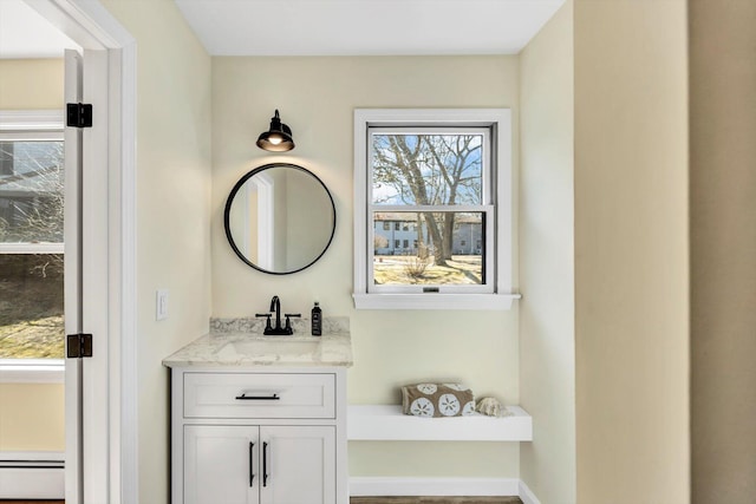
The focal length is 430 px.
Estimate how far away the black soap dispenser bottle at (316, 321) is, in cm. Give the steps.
Endpoints: (317, 301), (317, 336)
True size ≈ 19.7 cm
Apparent size = 336 − 301 = 35 px
Distance from the camera = focal length × true size ÷ apparent size = 430 × 19.7 ÷ 35 = 242.0 cm
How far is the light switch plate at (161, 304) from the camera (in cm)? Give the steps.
Endpoints: (162, 289), (161, 320)
True size ≈ 13.0 cm
Apparent size = √((162 − 161)² + (320 − 289)²) = 31 px
Distance from the camera = focal length × true size ÷ apparent size = 430 × 13.0 ÷ 31 = 180.3 cm
